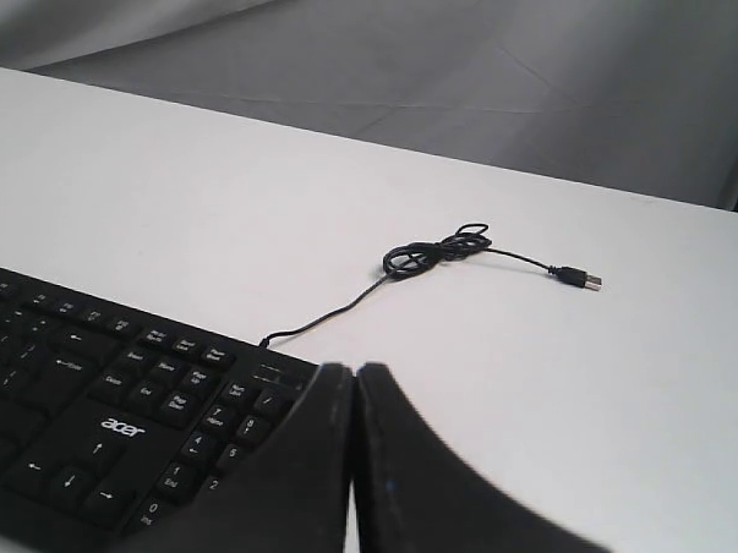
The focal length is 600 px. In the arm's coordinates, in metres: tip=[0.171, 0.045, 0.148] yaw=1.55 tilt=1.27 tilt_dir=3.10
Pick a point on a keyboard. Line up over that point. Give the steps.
Keyboard: pixel (89, 404)
Going straight down, the gripper lands: below the image
Error right in the image ≈ -0.117 m
Error up in the image ≈ 0.130 m
Image right, in the arm's axes = (cos(yaw), sin(yaw)) = (cos(1.55), sin(1.55)) = (0.021, 1.000)
Image up, in the arm's axes = (-sin(yaw), cos(yaw)) = (-1.000, 0.021)
Move = error right × image right + error up × image up = -0.117 × (0.021, 1.000) + 0.130 × (-1.000, 0.021) = (-0.132, -0.114) m
New position = tip + move = (0.171, 0.045) + (-0.132, -0.114) = (0.039, -0.069) m
Length of the move = √((-0.132)² + (-0.114)²) = 0.174 m
Already lined up (within 0.02 m)? 0.174 ≥ 0.02, so no
